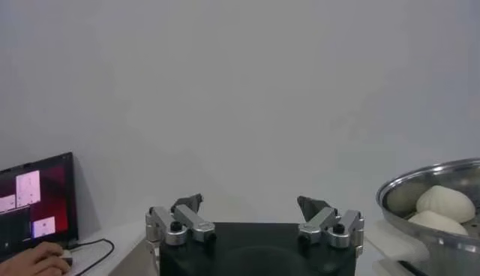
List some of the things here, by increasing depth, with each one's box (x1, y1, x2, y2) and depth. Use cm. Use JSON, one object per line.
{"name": "silver metal steamer pot", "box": [376, 158, 480, 276], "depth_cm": 26.3}
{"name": "white steamed bun", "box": [408, 211, 468, 236], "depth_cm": 35.1}
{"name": "white steamed bun", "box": [416, 185, 476, 224], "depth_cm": 39.9}
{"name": "black laptop", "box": [0, 153, 78, 261], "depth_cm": 69.8}

